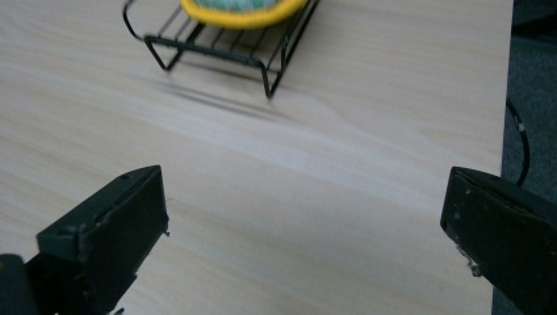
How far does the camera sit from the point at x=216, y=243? Approx. 7.7 in.
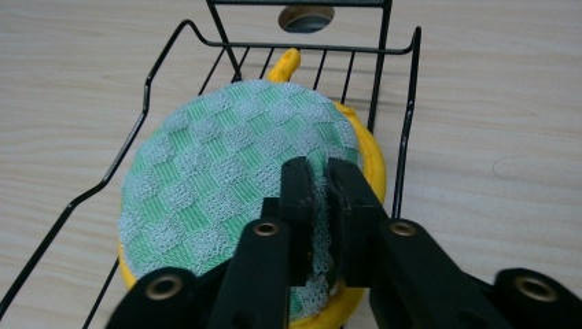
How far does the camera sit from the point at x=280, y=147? Approx. 4.4 in.
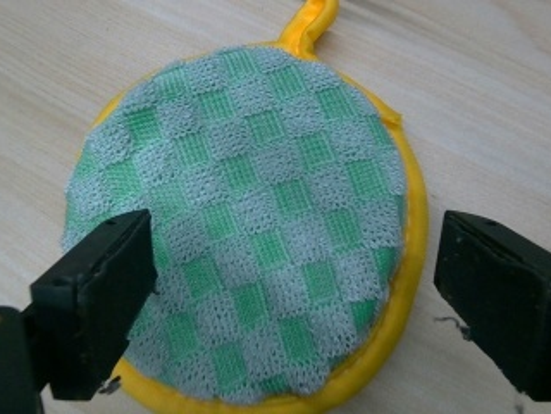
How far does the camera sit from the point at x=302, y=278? Approx. 4.0 in.
